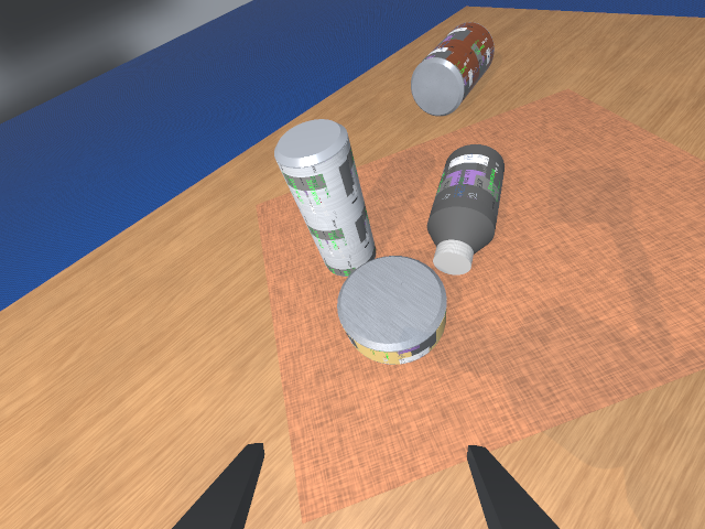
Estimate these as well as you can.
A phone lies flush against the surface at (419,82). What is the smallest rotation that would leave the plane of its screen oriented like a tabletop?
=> around 89 degrees
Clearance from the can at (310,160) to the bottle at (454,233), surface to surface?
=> around 0.05 m
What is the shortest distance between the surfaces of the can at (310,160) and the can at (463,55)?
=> around 0.23 m
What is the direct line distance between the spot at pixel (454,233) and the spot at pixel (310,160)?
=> around 0.13 m
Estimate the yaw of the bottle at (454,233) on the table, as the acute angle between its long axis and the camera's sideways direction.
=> around 69 degrees
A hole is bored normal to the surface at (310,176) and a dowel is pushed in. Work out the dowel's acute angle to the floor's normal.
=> around 90 degrees
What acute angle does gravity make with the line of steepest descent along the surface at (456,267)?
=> around 0 degrees
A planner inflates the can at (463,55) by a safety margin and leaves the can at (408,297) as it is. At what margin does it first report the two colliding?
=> around 0.26 m
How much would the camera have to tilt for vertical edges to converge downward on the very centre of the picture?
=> around 39 degrees
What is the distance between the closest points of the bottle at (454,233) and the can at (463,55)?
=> around 0.14 m
